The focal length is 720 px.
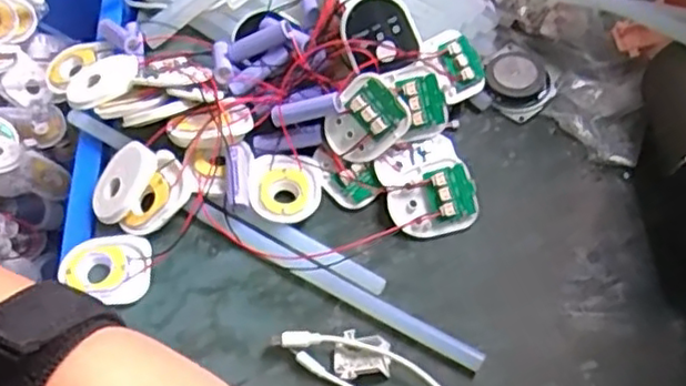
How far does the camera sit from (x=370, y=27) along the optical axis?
0.49 meters

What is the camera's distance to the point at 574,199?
49.7 cm

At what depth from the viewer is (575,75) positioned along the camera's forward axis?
1.786 feet

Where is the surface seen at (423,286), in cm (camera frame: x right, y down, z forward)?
(5.2, 6.1, 46.8)

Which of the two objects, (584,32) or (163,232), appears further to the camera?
(584,32)

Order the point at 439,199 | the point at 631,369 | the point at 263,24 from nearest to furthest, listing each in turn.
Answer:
the point at 631,369, the point at 439,199, the point at 263,24

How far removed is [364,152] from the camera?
0.50 meters

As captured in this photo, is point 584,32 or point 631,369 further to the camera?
point 584,32

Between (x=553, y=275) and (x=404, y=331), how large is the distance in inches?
4.10

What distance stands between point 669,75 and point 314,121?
245 millimetres

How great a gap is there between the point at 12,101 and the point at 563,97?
1.709 ft

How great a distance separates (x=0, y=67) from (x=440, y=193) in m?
0.46

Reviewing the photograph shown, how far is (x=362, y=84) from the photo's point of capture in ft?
1.61

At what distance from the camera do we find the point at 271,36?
0.53m

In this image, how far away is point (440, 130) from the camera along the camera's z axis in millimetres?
501

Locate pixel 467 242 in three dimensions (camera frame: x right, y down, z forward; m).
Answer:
(0.084, 0.033, 0.484)

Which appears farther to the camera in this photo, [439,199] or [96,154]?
[96,154]

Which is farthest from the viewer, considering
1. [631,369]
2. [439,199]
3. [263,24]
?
[263,24]

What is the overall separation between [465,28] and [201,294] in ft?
0.93

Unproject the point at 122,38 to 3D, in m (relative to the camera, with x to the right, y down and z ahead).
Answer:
(-0.174, -0.122, 0.570)

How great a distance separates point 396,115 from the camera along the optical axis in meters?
0.49

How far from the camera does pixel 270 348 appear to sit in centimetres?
44.8

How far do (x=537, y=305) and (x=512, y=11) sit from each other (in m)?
0.24
